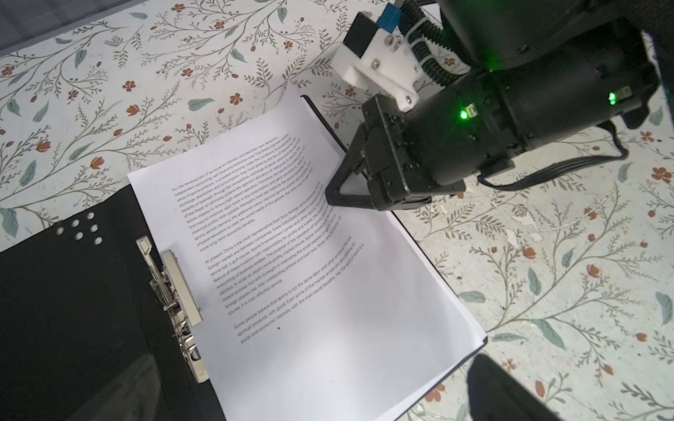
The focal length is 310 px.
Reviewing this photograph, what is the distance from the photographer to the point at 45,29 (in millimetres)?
425

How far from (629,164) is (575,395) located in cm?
23.9

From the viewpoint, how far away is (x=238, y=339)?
0.269 metres

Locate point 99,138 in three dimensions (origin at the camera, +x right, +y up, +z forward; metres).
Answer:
(-0.281, 0.080, 0.343)

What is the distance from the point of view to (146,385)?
86mm

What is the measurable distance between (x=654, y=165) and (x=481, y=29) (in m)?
0.355

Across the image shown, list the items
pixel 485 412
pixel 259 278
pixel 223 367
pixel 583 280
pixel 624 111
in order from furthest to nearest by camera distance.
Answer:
pixel 583 280
pixel 259 278
pixel 223 367
pixel 624 111
pixel 485 412

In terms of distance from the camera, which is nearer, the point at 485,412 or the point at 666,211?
the point at 485,412

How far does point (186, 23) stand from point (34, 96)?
0.214 m

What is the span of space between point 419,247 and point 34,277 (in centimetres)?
37.3

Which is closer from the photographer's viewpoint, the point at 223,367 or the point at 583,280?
the point at 223,367

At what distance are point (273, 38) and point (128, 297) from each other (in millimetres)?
344

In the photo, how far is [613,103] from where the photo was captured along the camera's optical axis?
0.520 feet

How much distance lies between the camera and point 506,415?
8.2 centimetres

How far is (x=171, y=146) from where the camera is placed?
344mm

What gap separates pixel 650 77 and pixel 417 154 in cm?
11.0

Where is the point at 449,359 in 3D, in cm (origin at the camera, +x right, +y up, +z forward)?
(9.3, -11.6, 27.9)

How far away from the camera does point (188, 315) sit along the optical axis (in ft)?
0.858

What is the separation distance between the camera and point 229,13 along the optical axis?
0.432m

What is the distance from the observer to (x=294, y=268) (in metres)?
0.297

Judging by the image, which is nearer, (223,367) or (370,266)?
(223,367)

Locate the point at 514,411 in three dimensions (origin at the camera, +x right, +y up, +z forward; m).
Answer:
(0.041, -0.044, 0.079)

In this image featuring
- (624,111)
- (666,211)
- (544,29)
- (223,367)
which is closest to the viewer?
(544,29)
